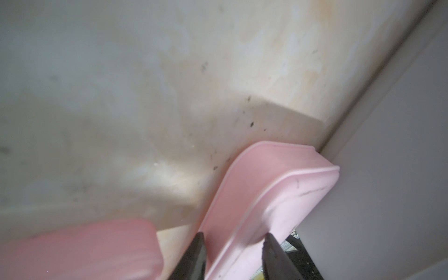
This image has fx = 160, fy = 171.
Do we move right or left to line up with the pink case at (279, 178)?
Answer: Right.
The pink case at (279, 178): how far above or below the gripper axis, as the wrist camera sees it? A rough figure will do.
Answer: Up 5 cm.
